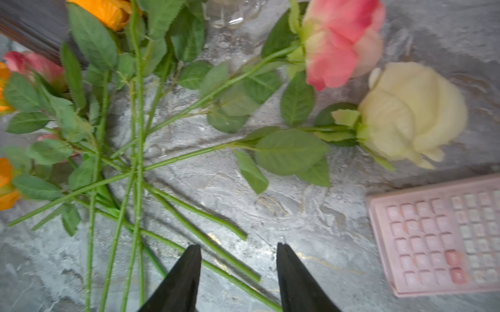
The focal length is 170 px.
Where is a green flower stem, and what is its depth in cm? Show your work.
Position in the image: (240, 267)
Opposite edges: (152, 195), (259, 282)
Size in pixels = √((259 − 152)² + (282 − 195)²) = 138 px
Actual size ≈ 15.8 cm
Depth = focal length × actual size ÷ size in pixels = 170 × 15.8 ÷ 138 = 19.5 cm
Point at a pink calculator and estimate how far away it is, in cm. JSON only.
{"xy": [436, 224], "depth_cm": 14.5}
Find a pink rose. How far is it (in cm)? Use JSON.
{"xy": [341, 24], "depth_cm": 13.0}
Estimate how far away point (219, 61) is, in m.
0.21
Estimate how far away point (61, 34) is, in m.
0.21
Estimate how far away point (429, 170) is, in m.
0.16
